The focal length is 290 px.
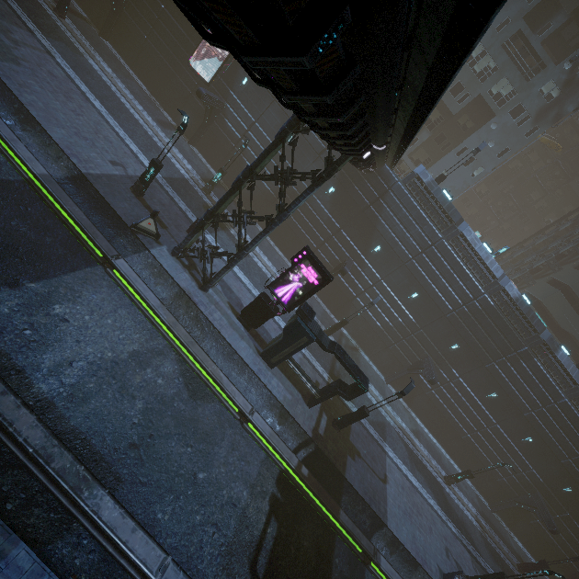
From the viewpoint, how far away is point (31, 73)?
1665 cm

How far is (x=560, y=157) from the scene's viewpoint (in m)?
49.7

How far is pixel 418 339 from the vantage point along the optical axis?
27.8 m

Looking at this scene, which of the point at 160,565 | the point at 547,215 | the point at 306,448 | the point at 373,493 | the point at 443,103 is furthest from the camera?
the point at 547,215

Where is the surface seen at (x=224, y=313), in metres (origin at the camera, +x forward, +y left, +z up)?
(17.01, 3.75, -1.41)

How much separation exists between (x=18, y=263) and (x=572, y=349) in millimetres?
52114

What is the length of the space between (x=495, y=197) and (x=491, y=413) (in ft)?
145

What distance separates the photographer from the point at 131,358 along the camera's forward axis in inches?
490

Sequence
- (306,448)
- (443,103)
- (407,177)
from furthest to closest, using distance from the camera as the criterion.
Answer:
(443,103), (407,177), (306,448)

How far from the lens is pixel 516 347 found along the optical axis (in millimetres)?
25567

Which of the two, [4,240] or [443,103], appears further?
[443,103]

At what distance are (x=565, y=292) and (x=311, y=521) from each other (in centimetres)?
3867

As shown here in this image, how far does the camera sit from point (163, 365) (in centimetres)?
1338

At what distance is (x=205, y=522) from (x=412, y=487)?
17.0 meters

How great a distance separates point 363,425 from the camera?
2139 cm

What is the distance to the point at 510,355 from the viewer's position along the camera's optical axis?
1021 inches

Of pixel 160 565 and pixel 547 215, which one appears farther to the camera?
pixel 547 215

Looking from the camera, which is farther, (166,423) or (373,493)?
(373,493)

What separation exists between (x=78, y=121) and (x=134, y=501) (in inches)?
781

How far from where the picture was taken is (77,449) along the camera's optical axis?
9.36 metres

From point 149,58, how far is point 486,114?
119ft

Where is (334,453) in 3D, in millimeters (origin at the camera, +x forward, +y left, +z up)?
(17005, -2582, -9516)

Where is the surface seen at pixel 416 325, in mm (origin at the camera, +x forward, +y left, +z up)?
(27420, -11869, -3384)
